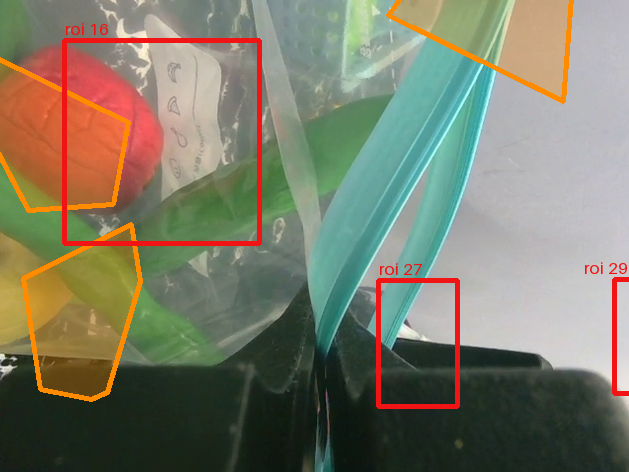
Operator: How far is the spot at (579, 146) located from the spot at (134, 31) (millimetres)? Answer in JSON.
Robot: {"estimate_mm": 632}
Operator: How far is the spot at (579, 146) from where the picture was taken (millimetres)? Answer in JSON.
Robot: {"estimate_mm": 635}
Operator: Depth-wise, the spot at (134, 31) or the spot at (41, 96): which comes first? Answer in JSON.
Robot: {"estimate": "spot at (41, 96)"}
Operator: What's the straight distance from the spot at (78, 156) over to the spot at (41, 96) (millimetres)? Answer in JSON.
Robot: {"estimate_mm": 30}
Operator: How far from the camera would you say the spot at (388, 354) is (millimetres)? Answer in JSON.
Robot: {"estimate_mm": 86}
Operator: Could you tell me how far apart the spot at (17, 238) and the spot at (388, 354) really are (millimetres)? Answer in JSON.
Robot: {"estimate_mm": 179}
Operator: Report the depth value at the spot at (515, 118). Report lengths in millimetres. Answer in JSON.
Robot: {"estimate_mm": 666}
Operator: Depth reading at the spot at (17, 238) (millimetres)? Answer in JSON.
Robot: {"estimate_mm": 189}
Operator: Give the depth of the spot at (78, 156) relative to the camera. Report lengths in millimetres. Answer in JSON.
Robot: {"estimate_mm": 201}
